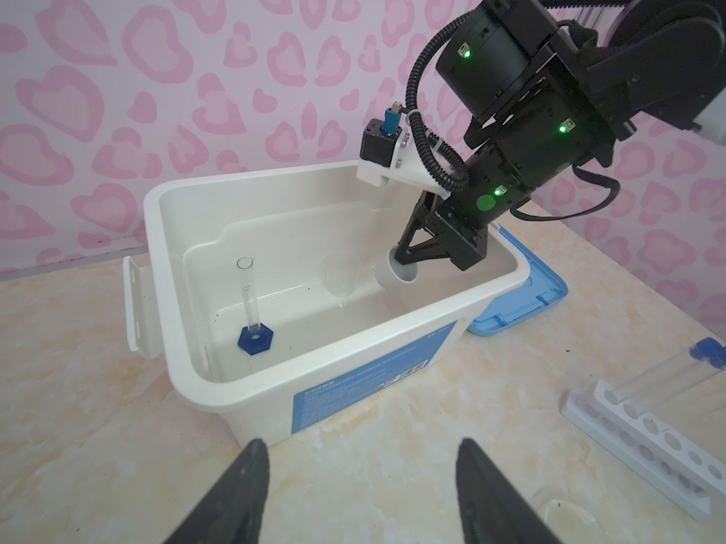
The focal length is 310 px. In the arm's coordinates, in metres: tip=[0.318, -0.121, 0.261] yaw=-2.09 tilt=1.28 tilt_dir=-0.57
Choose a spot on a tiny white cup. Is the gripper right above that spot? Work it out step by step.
Tiny white cup: pixel (390, 277)
Where the gripper would land: below the image
Gap right in the image ≈ 0.063 m
Gap up in the image ≈ 0.227 m
Image right, in the arm's axes = (cos(yaw), sin(yaw)) = (cos(-2.09), sin(-2.09)) = (-0.496, -0.868)
Image up, in the arm's axes = (-sin(yaw), cos(yaw)) = (0.868, -0.496)
Move = gap right × image right + gap up × image up = 0.063 × (-0.496, -0.868) + 0.227 × (0.868, -0.496) = (0.166, -0.167) m
Goal = tip + move = (0.318, -0.121) + (0.166, -0.167) = (0.484, -0.288) m
Distance to move = √(0.166² + (-0.167)²) = 0.235 m
Lined up (within 0.02 m)? 0.235 ≥ 0.02, so no
